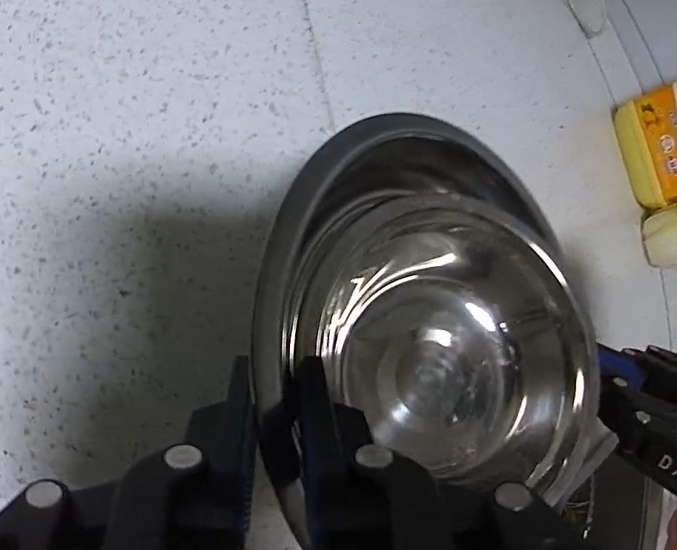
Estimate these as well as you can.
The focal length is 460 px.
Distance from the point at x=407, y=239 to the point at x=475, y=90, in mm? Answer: 184 millimeters
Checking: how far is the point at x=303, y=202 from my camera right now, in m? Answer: 0.119 meters
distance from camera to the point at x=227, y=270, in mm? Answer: 157 millimeters
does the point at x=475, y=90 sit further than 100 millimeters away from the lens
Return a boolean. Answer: True
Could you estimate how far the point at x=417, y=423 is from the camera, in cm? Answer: 15.6 centimeters
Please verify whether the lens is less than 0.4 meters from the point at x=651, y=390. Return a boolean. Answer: True
